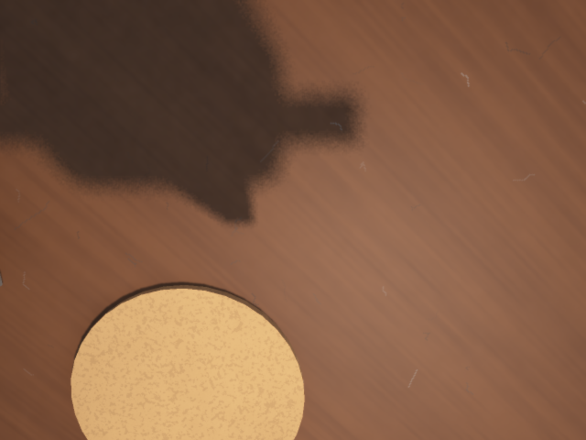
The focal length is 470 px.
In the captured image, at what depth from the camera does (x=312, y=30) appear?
17.6 cm

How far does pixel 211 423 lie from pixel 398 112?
0.513ft

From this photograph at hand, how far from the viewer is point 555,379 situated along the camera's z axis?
21.0 centimetres

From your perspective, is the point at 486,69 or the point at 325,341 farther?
the point at 325,341

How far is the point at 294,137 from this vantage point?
0.185 meters

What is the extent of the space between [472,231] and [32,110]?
0.182 metres

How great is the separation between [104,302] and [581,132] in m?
0.206

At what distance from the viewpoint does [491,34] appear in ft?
0.577

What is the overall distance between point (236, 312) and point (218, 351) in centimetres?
2.0

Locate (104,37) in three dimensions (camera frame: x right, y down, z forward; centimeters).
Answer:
(-7.0, -6.8, 17.6)

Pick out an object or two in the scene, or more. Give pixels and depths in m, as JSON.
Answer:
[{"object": "coaster", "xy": [187, 370], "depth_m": 0.205}]

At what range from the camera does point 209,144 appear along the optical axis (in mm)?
186

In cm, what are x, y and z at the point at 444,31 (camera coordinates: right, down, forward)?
(5.6, -7.0, 17.6)

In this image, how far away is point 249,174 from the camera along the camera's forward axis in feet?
0.619

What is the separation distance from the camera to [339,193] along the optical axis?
0.624ft

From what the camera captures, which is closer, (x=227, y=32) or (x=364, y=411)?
(x=227, y=32)

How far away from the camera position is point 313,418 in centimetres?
21.5
